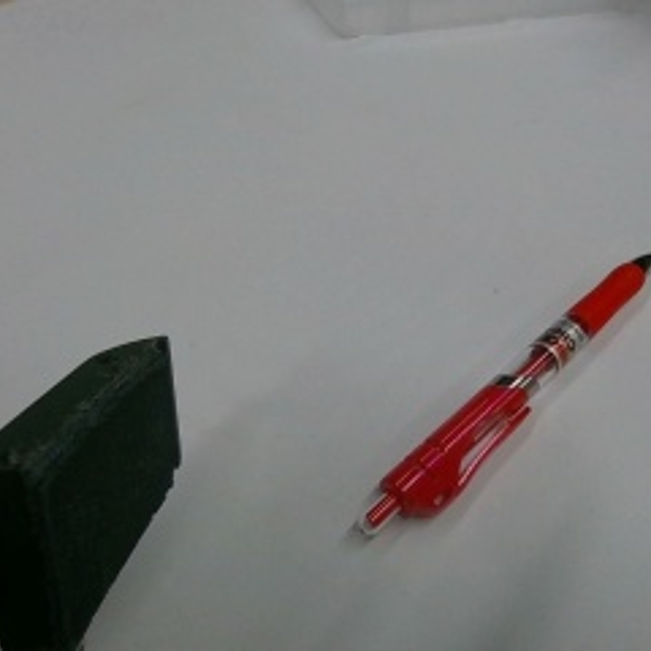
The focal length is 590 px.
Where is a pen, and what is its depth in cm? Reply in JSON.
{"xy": [419, 486], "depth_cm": 15.4}
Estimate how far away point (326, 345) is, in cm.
19.4
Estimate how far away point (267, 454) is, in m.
0.167
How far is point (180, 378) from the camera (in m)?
0.183
